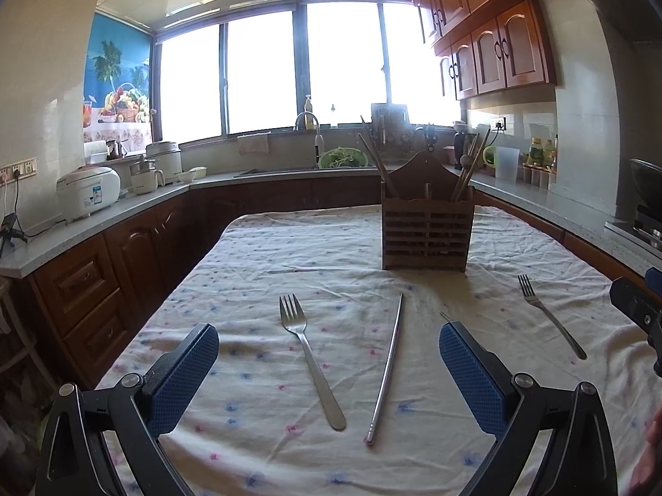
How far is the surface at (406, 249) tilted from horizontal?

89°

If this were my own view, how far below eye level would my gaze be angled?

23°

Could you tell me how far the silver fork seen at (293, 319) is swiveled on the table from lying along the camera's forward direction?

21°

